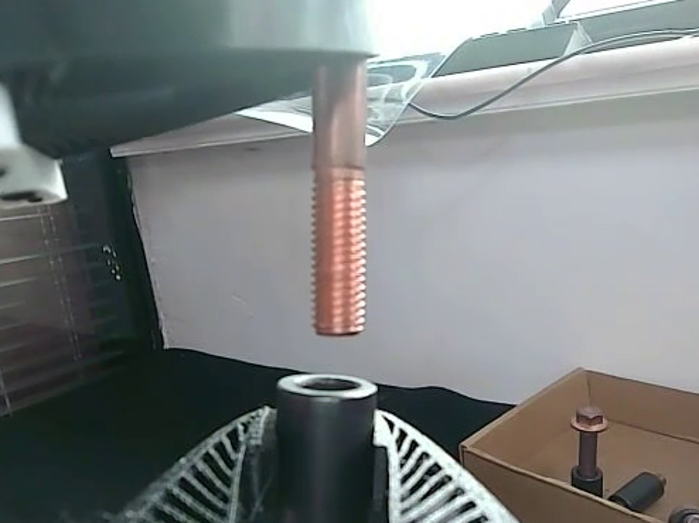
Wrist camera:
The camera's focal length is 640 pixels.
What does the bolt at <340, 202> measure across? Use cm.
1.0 cm
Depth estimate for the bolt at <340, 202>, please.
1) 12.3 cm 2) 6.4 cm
1) 12.3 cm
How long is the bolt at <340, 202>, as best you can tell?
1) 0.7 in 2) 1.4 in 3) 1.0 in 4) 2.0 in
4) 2.0 in
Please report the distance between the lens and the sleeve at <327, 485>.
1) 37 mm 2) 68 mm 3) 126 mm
3) 126 mm
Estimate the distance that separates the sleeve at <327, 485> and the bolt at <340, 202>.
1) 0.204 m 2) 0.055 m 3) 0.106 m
2) 0.055 m
